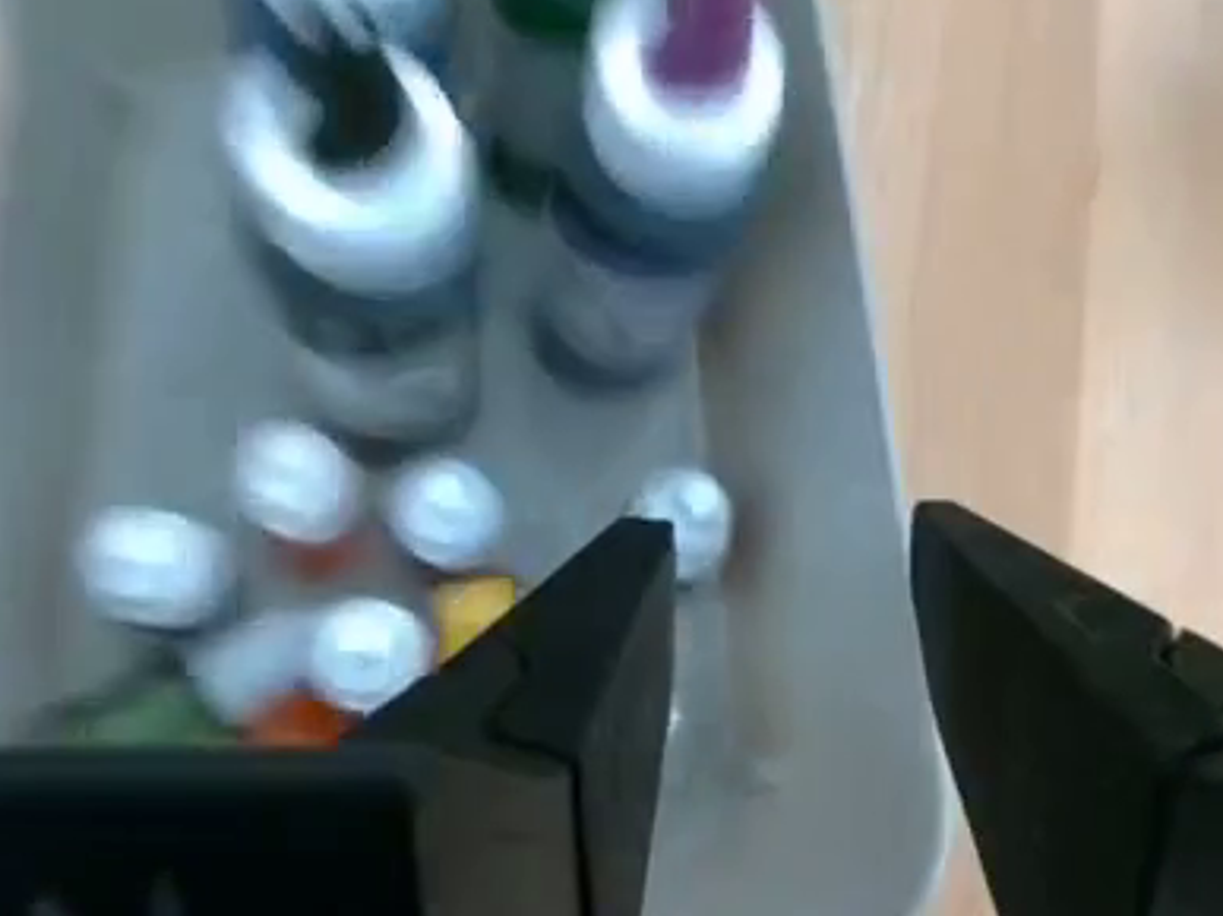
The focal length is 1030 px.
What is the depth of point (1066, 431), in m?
0.245
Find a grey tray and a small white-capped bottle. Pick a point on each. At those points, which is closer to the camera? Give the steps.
Grey tray: pixel (118, 358), depth ≈ 20.3 cm
Small white-capped bottle: pixel (156, 563), depth ≈ 15.7 cm
Depths: 15.7 < 20.3
Closer to the camera: small white-capped bottle
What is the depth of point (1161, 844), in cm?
6.1
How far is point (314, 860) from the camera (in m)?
0.036
